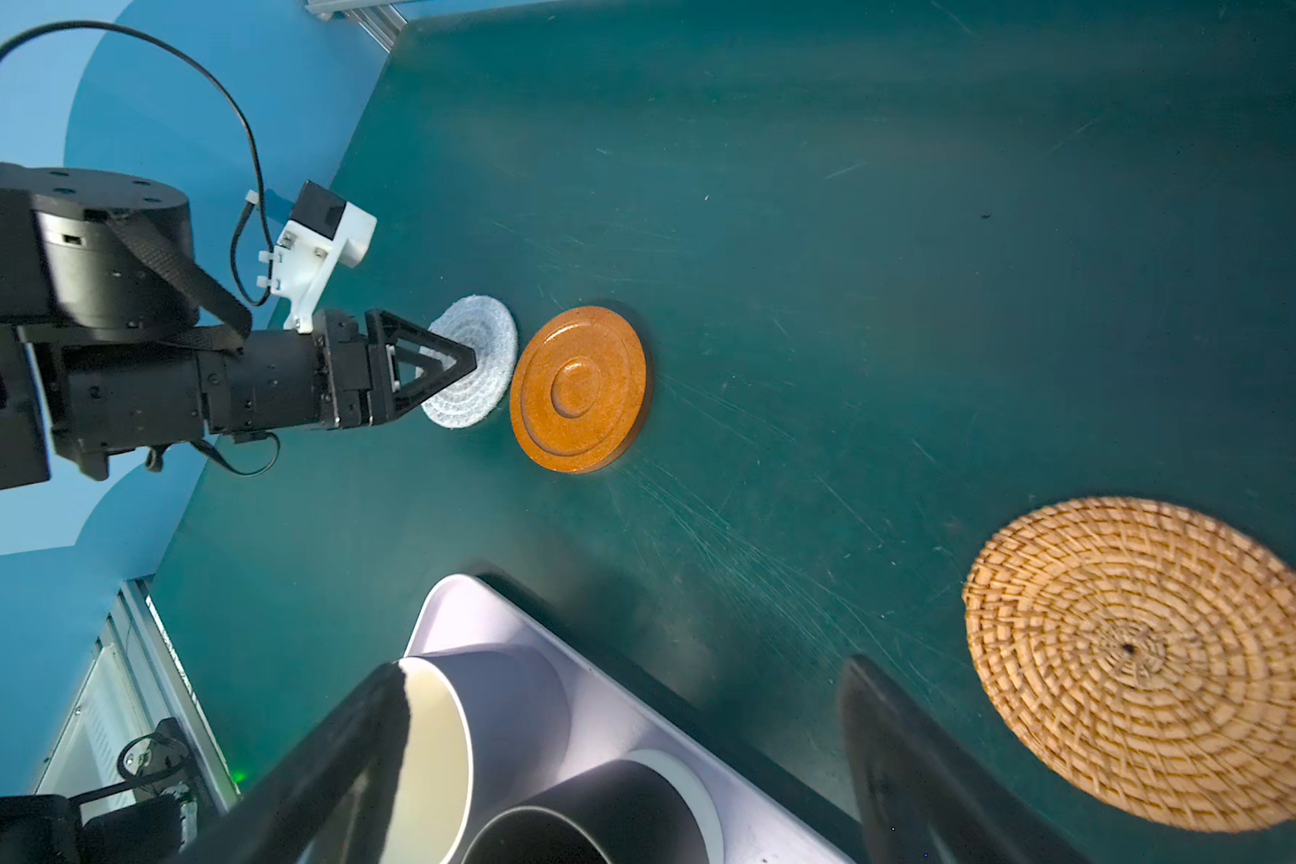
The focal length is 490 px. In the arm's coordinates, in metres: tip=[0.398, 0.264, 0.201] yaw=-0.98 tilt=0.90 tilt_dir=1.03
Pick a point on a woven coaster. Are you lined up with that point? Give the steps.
Woven coaster: at (1138, 621)
Going straight down, the gripper lands at: (779, 619)
Gap right in the image ≈ 0.134 m
Gap up in the image ≈ 0.003 m
Image right, in the arm's axes = (cos(yaw), sin(yaw)) = (cos(-0.98), sin(-0.98)) = (0.557, -0.830)
Image up, in the arm's axes = (-sin(yaw), cos(yaw)) = (0.830, 0.557)
Move = gap right × image right + gap up × image up = 0.134 × (0.557, -0.830) + 0.003 × (0.830, 0.557) = (0.077, -0.110) m
New position = tip + move = (0.398, 0.264) + (0.077, -0.110) = (0.475, 0.154) m
Length of the move = √(0.077² + (-0.110)²) = 0.134 m
Lined up (within 0.02 m)? 0.134 ≥ 0.02, so no
